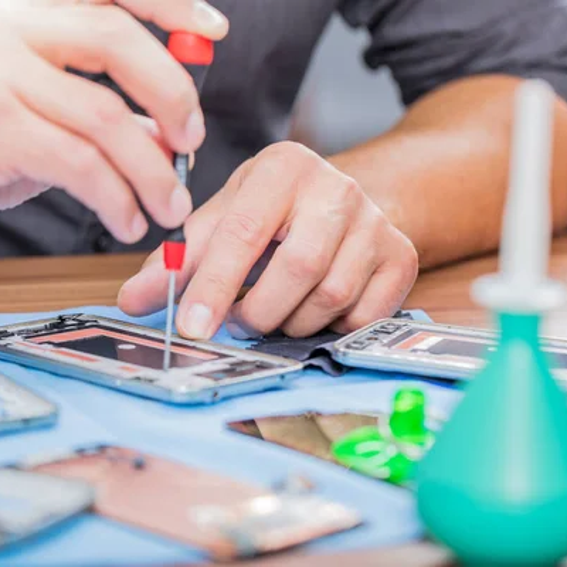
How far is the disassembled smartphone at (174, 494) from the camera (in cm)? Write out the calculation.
Opposite edges: (25, 466), (312, 538)
Physical size across the line of sight ≈ 11.1 cm
Apparent size = √((312 - 25)² + (538 - 466)²) = 296 px
Focal length ≈ 2070 px
Depth = focal length × physical size / apparent size = 2070 × 11.1 / 296 = 77.6 cm
